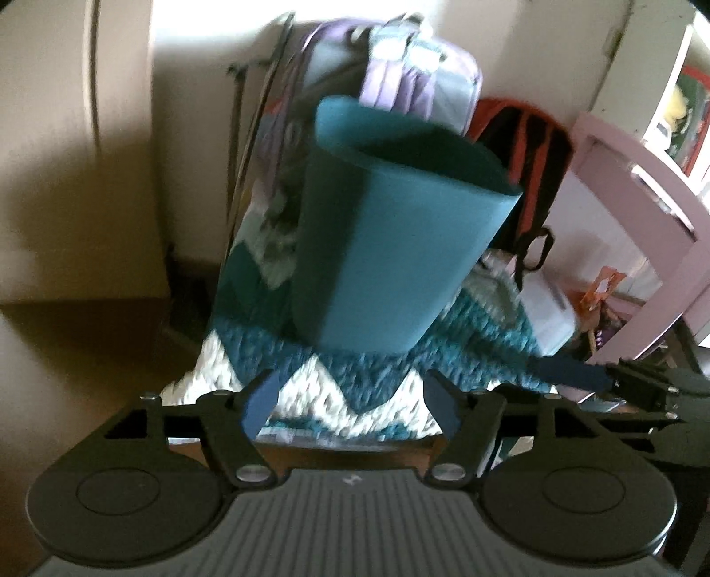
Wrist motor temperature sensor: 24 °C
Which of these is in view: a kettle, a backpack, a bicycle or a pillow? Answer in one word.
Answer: Backpack
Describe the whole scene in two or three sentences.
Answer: A tall teal bin stands tilted in the view above a teal-and-white zigzag rug, with a black gripper in the foreground. Behind it are a grey and purple bag and a red and black backpack against a pale wall. A pink piece of furniture is on the right, and the floor is brown.
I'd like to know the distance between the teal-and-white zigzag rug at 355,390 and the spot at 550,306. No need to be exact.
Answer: 686 mm
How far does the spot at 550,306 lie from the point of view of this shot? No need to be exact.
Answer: 824 mm
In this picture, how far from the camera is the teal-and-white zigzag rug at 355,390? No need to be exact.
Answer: 439 mm
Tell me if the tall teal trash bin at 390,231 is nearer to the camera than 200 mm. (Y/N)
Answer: N
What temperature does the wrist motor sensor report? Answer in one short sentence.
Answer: The wrist motor sensor reports 24 °C.
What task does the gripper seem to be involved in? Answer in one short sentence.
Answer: It seems to be handling or approaching an open container.
